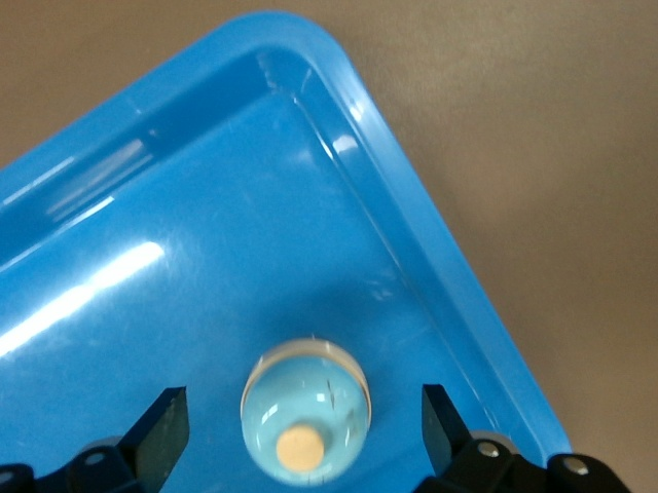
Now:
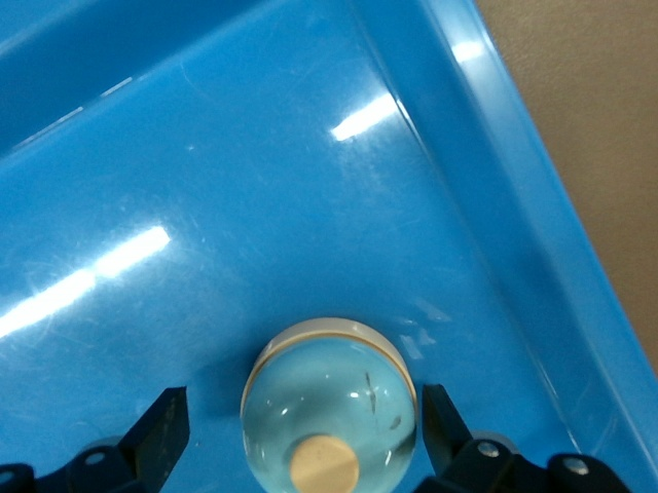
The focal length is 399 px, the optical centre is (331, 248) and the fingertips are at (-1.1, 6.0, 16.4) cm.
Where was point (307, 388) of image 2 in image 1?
[287, 394]
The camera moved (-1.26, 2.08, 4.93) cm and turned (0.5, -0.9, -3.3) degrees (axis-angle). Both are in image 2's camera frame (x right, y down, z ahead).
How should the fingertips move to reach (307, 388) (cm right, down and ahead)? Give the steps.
Same point in image 1: (287, 394)
Lens distortion: small
Without the rotation = (287, 394) rotated by (-0.5, 0.9, 3.3) degrees = (285, 395)
Shift in x = 285 - 307 = -22 px
Pixels from centre = 285 - 331 = -46 px
Depth = (focal length × move right - pixels from centre × move ahead) / shift = (399 × (-1.26) - (-46) × 4.93) / (-22) = (-502.74 - (-226.78)) / (-22) = -275.96 / (-22) = 12.5 cm
Right of the camera = (x - centre x) × depth / focal length = (307 - 331) × 12.5 / 399 = -0.8 cm
Down from the camera = (y - centre y) × depth / focal length = (388 - 248) × 12.5 / 399 = 4.4 cm
From the fingertips = (right, down, depth) - fingertips = (-0.8, 4.4, 12.5) - (-1.1, 6.0, 16.4) = (0.3, -1.6, -3.9) cm
Between the fingers? no
